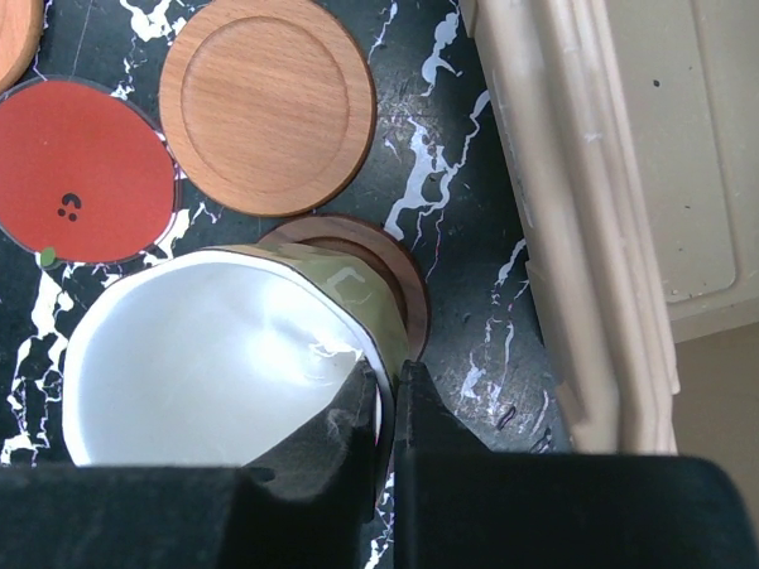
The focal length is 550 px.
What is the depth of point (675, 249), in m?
0.237
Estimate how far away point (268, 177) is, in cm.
23.1
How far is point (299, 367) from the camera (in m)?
0.175
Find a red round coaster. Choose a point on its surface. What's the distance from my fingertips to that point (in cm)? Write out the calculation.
Where the fingertips would meet: at (390, 373), depth ≈ 14.9 cm
Red round coaster: at (77, 173), depth ≈ 23.6 cm
Forward = object depth - fingertip depth = 23.6 - 14.9 = 8.7 cm
Right of the fingertips ≈ -14.1 cm
Down from the fingertips ≈ -7.6 cm
Straight-line distance = sqrt(forward^2 + right^2 + down^2) = sqrt(8.7^2 + (-14.1)^2 + (-7.6)^2) = 18.2 cm
